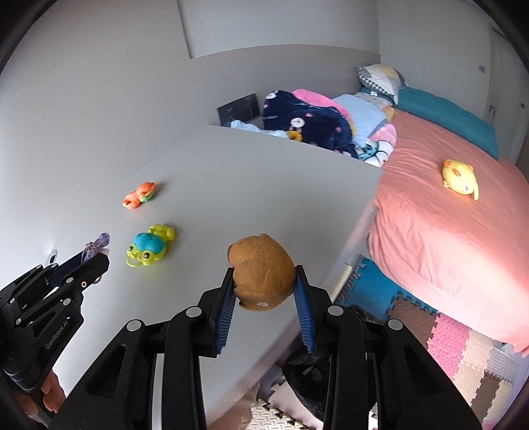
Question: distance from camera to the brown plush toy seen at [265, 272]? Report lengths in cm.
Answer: 9.9 centimetres

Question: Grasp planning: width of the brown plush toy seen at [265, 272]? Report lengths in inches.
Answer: 1.3 inches

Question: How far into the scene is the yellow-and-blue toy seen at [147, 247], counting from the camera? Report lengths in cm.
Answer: 22.6 centimetres

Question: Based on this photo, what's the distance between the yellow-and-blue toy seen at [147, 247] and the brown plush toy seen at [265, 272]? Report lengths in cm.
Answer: 19.5 centimetres

